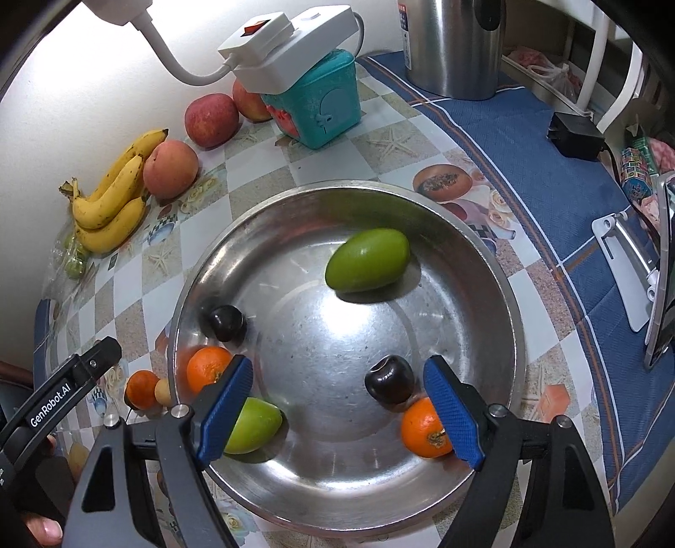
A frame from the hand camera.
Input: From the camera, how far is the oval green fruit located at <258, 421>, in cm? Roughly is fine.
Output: Roughly 14 cm.
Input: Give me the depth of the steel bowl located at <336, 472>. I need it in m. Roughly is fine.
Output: Depth: 0.14 m.
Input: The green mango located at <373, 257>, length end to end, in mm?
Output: Around 53 mm long.
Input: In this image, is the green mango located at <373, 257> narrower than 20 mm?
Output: no
